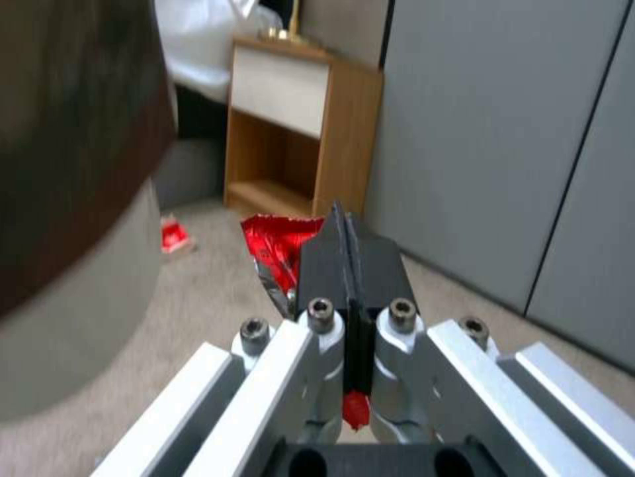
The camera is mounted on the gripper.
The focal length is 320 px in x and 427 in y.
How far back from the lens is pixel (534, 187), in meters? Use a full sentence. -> In this image, the depth of pixel (534, 187) is roughly 0.829 m.
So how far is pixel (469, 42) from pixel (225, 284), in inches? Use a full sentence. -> Pixel (469, 42) and pixel (225, 284) sit about 31.5 in from each other.
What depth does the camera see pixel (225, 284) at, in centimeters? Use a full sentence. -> Measured from the camera, pixel (225, 284) is 76.7 cm away.
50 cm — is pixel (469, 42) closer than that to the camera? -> No
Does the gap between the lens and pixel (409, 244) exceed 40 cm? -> Yes
